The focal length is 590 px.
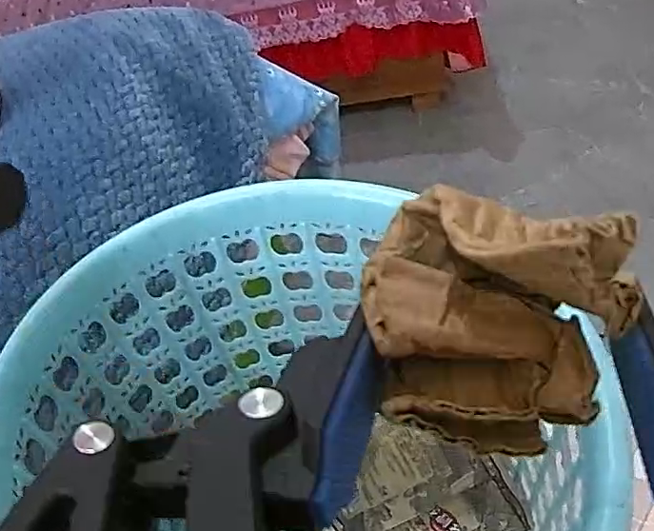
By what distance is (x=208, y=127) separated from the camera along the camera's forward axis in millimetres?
447

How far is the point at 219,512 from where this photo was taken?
6.7 cm

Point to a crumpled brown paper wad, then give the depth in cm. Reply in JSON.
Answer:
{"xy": [488, 324], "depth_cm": 10.3}

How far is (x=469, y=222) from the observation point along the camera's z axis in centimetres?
10.3

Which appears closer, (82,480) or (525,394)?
(82,480)

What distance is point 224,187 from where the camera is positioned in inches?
17.28

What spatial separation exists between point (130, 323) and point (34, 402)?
0.070 meters

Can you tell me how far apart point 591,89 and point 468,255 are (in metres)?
1.267

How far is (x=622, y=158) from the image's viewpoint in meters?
0.987

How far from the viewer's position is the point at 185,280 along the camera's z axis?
297 millimetres

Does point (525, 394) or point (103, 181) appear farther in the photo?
point (103, 181)

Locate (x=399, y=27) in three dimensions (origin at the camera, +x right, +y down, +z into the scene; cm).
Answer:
(12.3, -43.8, 101.8)

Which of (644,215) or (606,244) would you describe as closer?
(606,244)

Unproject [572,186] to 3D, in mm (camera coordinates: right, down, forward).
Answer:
(433, -135, 968)

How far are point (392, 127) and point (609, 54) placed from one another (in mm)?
598

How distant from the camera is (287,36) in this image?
3.382 feet

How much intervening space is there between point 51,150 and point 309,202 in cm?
19.1

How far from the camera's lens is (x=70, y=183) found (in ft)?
1.087
